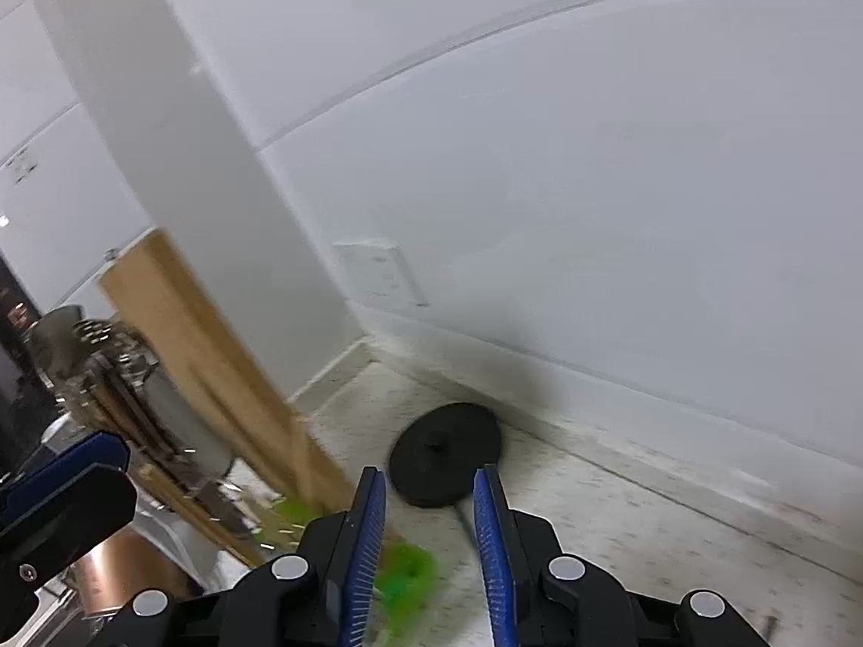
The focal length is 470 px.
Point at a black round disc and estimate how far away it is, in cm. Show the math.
Location: (445, 454)
Edge pixels: (398, 493), (493, 413)
Size in pixels = √((493 - 398)² + (493 - 413)²) = 124 px
Real size ≈ 15.6 cm
Depth = focal length · real size / size in pixels = 470 · 15.6 / 124 = 59.1 cm
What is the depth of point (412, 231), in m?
0.472
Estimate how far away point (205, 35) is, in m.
0.462
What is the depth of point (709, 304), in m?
0.256
